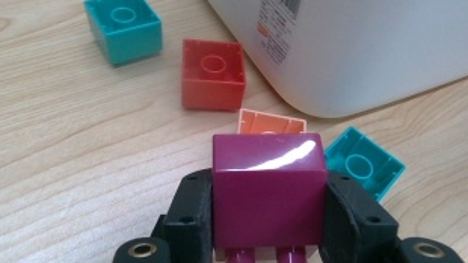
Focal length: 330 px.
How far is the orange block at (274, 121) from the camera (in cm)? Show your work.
True size ~ 3.1 cm
Edges: (239, 121), (305, 121)
Apparent size = 305 - 239 = 66 px
Distance from the camera = focal length * true size / apparent size = 330 * 3.1 / 66 = 15.5 cm
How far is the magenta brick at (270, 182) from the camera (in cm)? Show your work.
True size ~ 3.4 cm
Edges: (270, 135), (270, 250)
Apparent size = 250 - 135 = 115 px
Distance from the camera = focal length * true size / apparent size = 330 * 3.4 / 115 = 9.8 cm
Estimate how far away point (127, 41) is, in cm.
17.4
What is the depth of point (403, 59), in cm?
14.9
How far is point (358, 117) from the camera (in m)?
0.193
